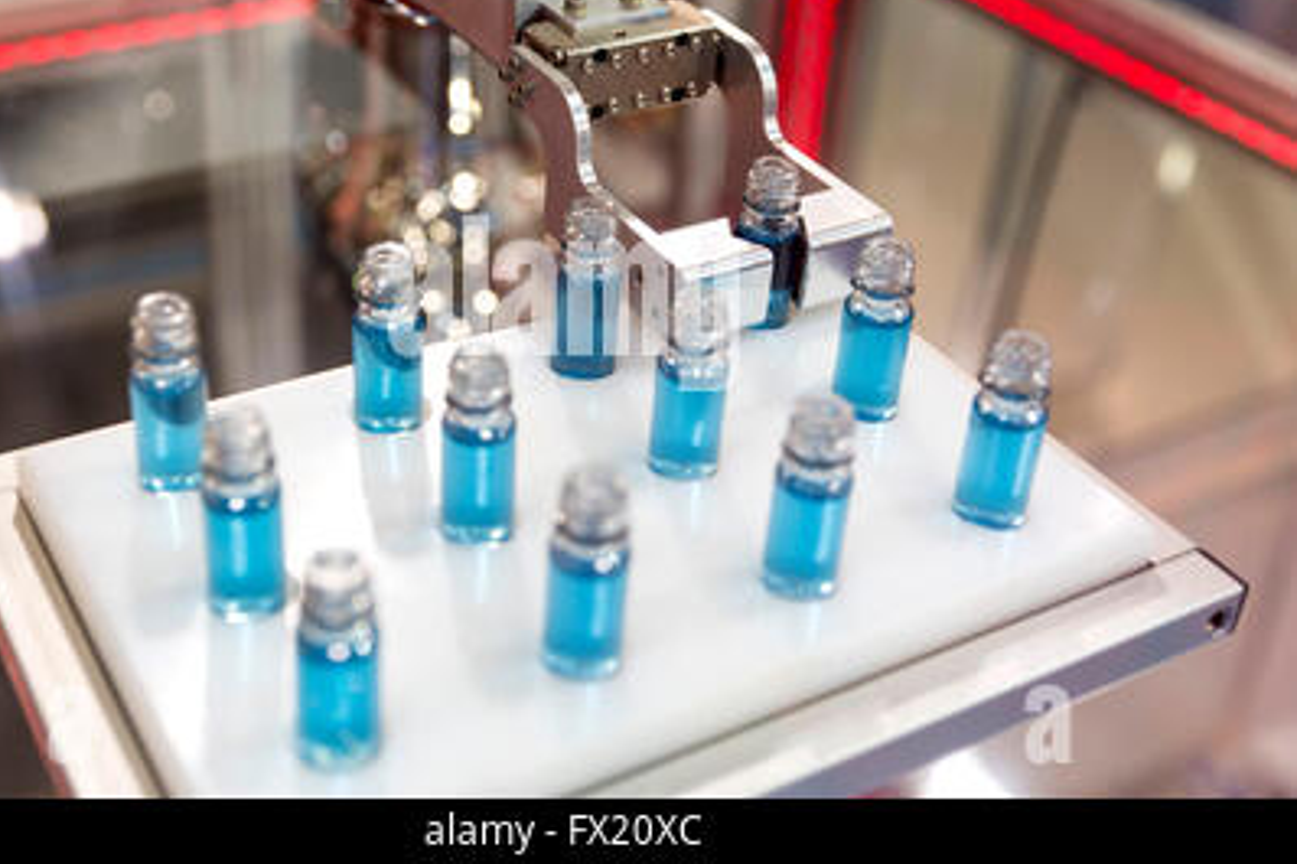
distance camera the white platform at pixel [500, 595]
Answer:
58.0 centimeters
